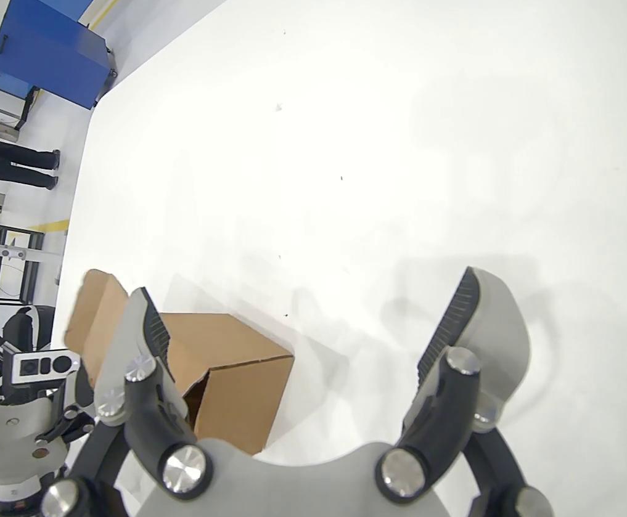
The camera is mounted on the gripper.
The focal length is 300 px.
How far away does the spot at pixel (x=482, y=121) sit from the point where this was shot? Its depth is about 7.3 inches.
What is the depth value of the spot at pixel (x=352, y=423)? That's 7.2 inches.
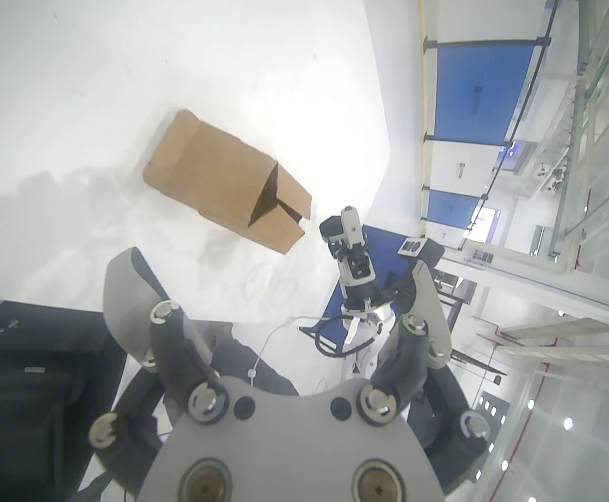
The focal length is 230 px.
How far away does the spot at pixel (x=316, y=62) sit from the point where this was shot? Its depth is about 13.2 inches.
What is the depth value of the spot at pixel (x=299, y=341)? That's 90.4 inches.
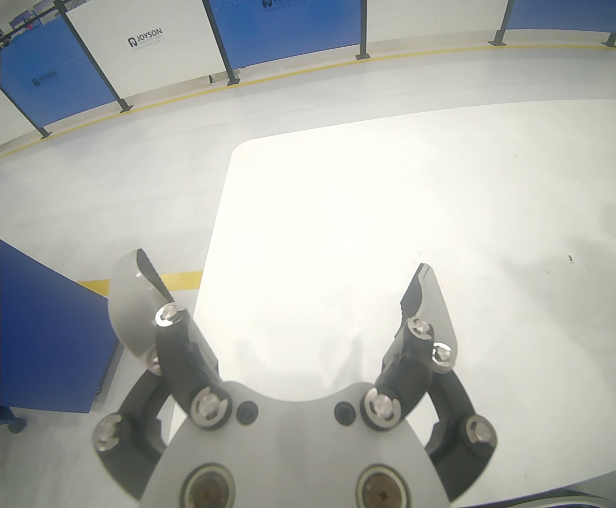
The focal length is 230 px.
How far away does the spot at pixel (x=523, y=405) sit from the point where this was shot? Its depth is about 7.5 inches.
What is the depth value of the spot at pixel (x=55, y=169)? That's 92.6 inches.
